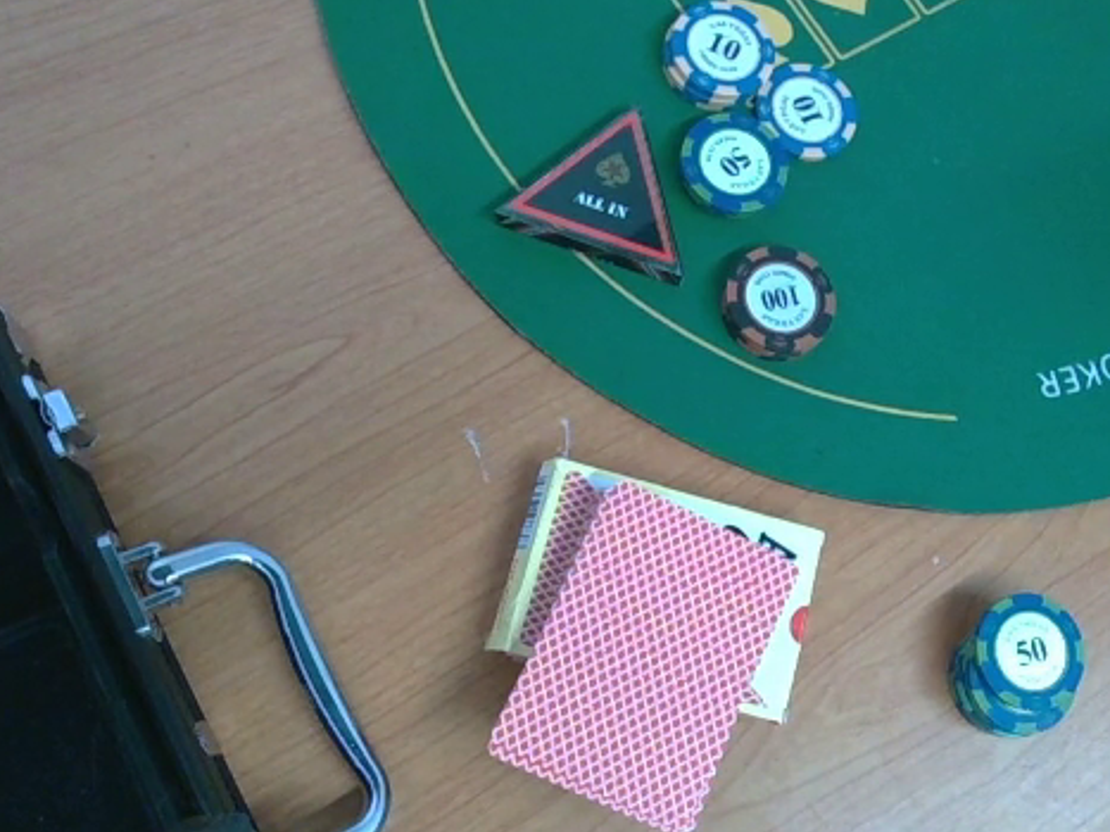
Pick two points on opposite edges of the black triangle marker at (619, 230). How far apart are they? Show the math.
True size ≈ 5.1 cm
Endpoints: (565, 160), (655, 276)
Apparent size = sqrt((655 - 565)^2 + (276 - 160)^2) = 147 px
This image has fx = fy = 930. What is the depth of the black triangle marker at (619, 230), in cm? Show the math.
Distance = focal length * true size / apparent size = 930 * 5.1 / 147 = 32.3 cm
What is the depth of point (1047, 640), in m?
0.315
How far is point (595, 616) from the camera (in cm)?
27.8
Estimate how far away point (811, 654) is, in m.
0.322
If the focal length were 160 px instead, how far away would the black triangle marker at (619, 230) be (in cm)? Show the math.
Distance = focal length * true size / apparent size = 160 * 5.1 / 147 = 5.6 cm
